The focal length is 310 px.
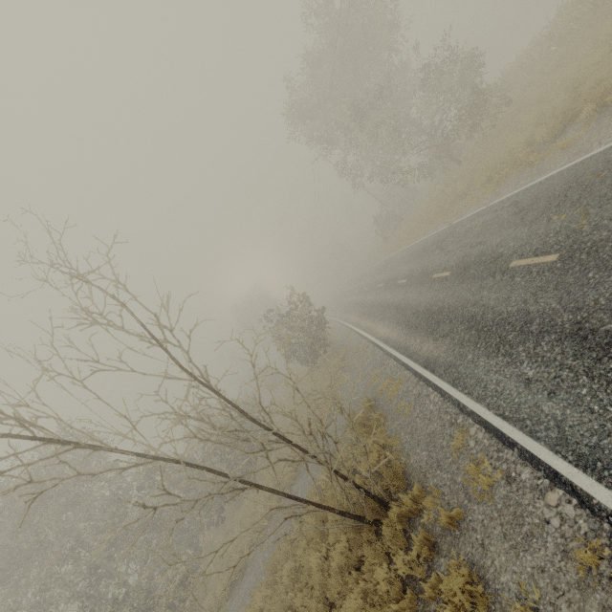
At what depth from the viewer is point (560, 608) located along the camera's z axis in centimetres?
335

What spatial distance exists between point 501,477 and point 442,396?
108 inches

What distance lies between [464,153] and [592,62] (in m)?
12.8

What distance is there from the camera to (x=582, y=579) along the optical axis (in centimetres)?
334

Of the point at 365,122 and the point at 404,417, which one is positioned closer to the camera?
the point at 404,417

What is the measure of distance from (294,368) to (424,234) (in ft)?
82.1

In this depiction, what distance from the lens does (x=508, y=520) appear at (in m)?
4.42

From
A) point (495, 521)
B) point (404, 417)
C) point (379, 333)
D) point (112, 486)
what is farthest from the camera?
point (112, 486)

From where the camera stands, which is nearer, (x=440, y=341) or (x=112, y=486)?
(x=440, y=341)

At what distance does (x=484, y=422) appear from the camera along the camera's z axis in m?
5.79

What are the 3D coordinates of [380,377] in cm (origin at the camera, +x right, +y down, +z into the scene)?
(296, 284, 1221)

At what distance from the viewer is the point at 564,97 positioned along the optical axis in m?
12.0

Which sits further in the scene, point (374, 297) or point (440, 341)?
point (374, 297)

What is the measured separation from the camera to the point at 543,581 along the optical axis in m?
3.63

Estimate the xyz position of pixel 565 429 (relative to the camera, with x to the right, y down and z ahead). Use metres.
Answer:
(3.63, 1.73, 4.28)

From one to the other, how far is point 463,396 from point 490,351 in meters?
1.15

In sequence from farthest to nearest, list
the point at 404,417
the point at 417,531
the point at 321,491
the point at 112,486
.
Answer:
the point at 112,486 → the point at 321,491 → the point at 404,417 → the point at 417,531

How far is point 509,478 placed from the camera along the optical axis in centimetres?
479

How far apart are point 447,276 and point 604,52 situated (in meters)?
10.2

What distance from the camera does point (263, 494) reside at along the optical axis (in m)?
16.4

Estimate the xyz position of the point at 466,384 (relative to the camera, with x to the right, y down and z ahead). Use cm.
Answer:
(358, 176, 684)

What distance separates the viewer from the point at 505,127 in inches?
693
